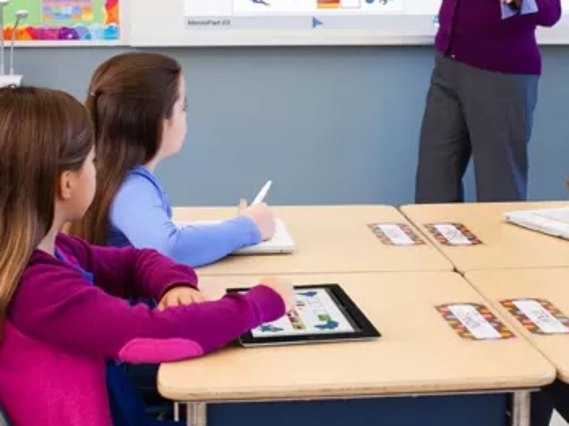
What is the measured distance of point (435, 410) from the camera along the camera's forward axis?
1851 millimetres

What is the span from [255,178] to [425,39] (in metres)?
0.74

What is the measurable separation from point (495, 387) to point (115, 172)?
3.05ft

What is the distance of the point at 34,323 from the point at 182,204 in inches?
110

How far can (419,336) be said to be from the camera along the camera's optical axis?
1994mm

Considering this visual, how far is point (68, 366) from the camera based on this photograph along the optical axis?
6.18 feet

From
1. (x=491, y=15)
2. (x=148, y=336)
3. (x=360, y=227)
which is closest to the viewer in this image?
(x=148, y=336)

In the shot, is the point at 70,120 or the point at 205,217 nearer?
the point at 70,120

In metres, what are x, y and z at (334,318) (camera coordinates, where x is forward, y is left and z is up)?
(2.06, -0.08, -0.16)

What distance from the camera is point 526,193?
4292mm

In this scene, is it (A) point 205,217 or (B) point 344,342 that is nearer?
(B) point 344,342

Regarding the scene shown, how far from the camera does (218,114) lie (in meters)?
4.51

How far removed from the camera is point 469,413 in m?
1.86

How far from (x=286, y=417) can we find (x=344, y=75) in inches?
110

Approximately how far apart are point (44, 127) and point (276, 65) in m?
2.64

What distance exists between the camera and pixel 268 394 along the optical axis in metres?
1.76

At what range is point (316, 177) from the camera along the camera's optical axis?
4573 mm

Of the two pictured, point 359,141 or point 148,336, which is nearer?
point 148,336

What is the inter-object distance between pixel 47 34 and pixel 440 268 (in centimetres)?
233

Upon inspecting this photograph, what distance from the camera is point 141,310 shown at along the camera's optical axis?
1880mm

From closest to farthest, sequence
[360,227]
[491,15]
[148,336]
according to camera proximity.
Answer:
[148,336]
[360,227]
[491,15]

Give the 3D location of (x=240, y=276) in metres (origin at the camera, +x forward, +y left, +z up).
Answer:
(2.36, 0.08, -0.11)

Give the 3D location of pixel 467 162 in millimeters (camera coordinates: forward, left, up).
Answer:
(4298, -585, 160)
